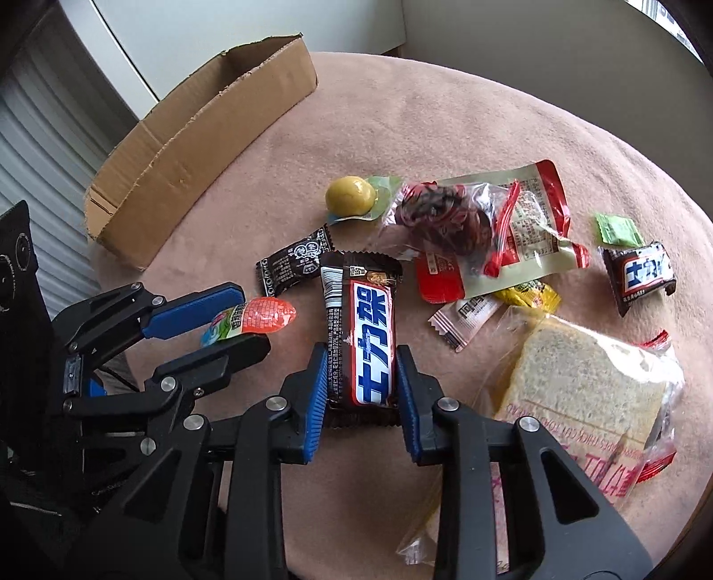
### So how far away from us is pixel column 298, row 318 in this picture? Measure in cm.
14.4 cm.

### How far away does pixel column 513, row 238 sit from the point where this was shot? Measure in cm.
12.0 cm.

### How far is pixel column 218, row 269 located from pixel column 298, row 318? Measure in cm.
7.2 cm.

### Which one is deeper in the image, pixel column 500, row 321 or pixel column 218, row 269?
Pixel column 218, row 269.

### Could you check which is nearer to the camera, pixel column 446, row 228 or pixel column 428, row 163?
Pixel column 446, row 228.

